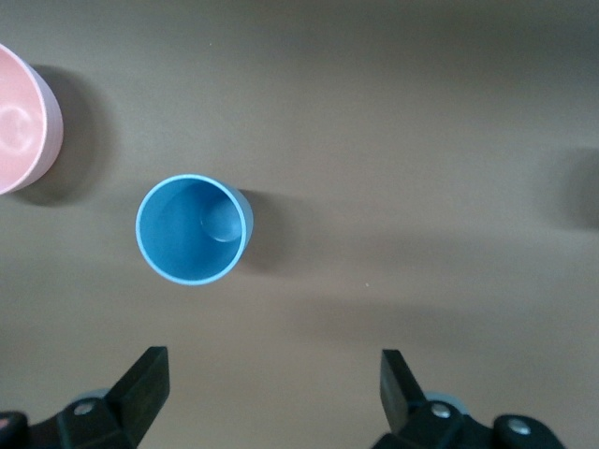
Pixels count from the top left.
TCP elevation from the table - 203 millimetres
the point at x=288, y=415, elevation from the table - 0 millimetres
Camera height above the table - 358 millimetres
